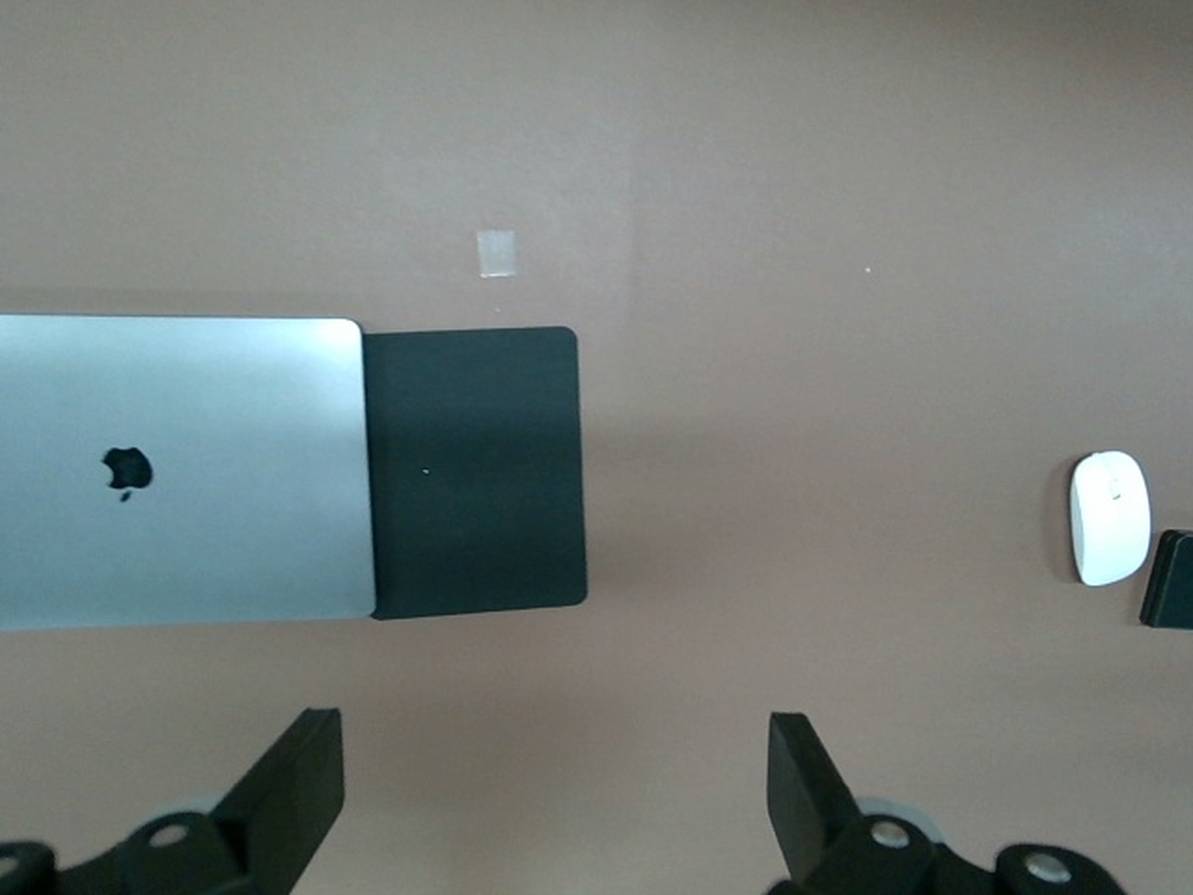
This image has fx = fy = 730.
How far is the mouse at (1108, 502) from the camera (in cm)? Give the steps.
Real span ≈ 10.8 cm
Endpoints: (1105, 451), (1115, 580)
Span in the image = √((1115 − 1105)² + (580 − 451)²) = 129 px
Distance from the camera = focal length × real span ÷ span in the image = 730 × 10.8 ÷ 129 = 61.1 cm
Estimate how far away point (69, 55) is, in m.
0.434
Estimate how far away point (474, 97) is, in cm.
46.7
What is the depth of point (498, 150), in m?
0.475
